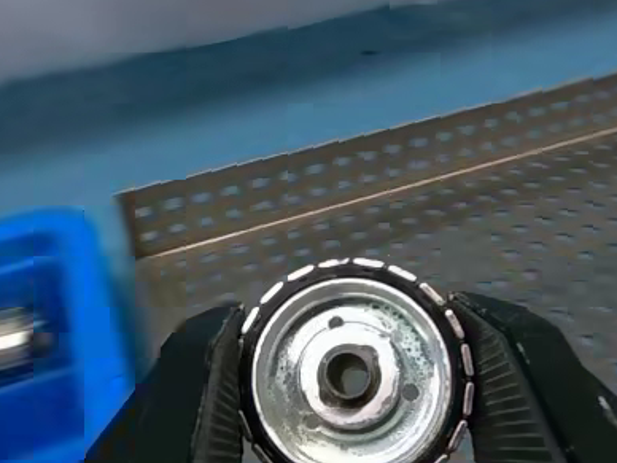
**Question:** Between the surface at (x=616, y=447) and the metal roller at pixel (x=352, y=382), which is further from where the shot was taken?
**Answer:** The metal roller at pixel (x=352, y=382).

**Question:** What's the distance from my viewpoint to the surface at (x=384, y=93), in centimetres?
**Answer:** Roughly 47 centimetres.

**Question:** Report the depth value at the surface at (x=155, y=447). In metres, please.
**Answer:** Roughly 0.07 metres.

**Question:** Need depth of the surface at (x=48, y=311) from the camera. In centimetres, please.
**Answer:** Roughly 27 centimetres.

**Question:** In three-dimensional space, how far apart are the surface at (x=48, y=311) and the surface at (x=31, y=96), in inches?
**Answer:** Roughly 13 inches.

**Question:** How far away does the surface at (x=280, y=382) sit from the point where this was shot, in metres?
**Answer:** Roughly 0.10 metres.

